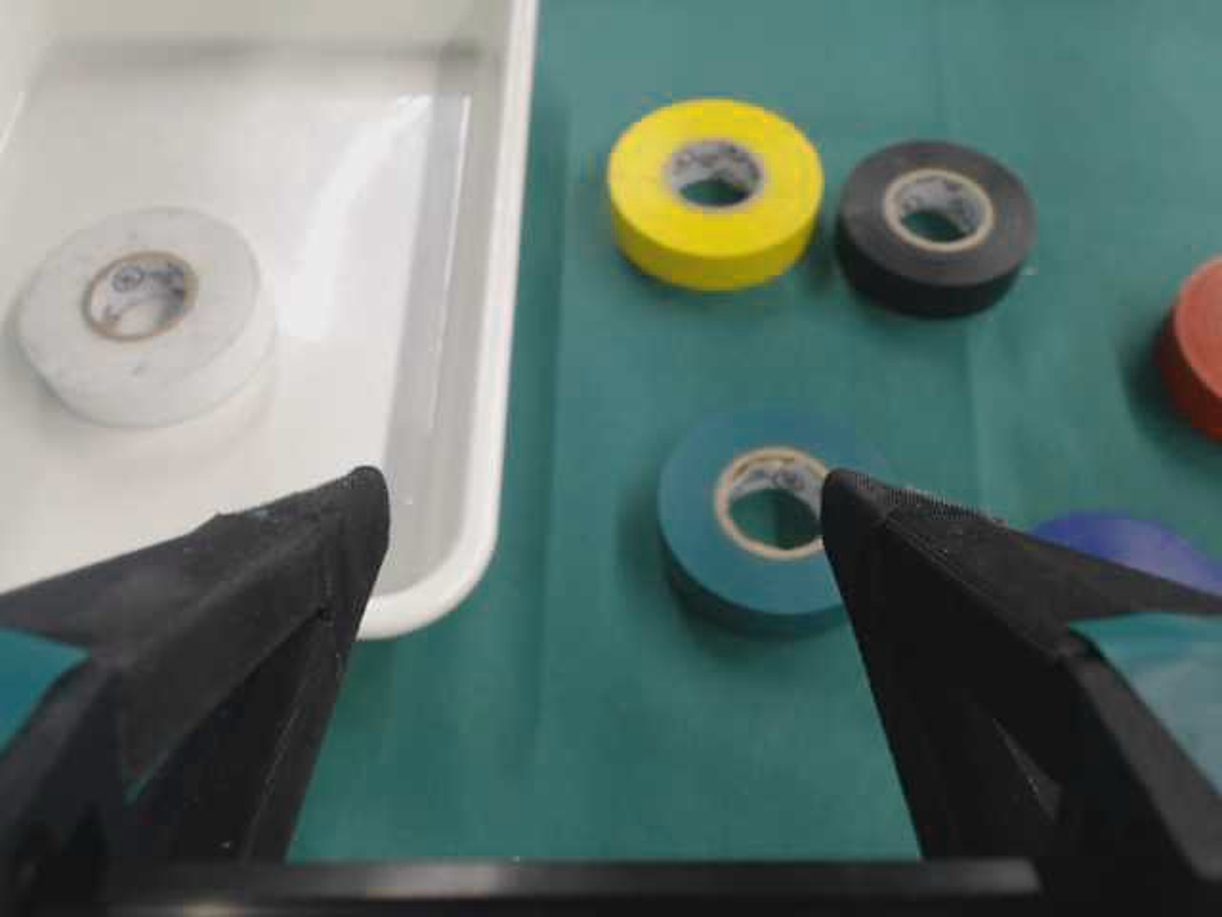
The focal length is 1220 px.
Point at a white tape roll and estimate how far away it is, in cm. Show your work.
Position in the image: (146, 325)
Edge pixels: (40, 373), (257, 264)
Span in pixels = √((257 - 40)² + (373 - 264)²) = 243 px
Physical span ≈ 7.4 cm
Depth = focal length × physical span / span in pixels = 1220 × 7.4 / 243 = 37.2 cm
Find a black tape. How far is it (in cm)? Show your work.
Position in the image: (913, 276)
Edge pixels: (840, 206), (1027, 252)
Span in pixels = √((1027 - 840)² + (252 - 206)²) = 193 px
Physical span ≈ 6.4 cm
Depth = focal length × physical span / span in pixels = 1220 × 6.4 / 193 = 40.5 cm
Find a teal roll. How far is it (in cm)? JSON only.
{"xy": [757, 587], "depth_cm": 33.7}
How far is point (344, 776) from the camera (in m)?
0.33
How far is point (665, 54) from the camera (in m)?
0.48
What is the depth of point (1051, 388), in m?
0.40
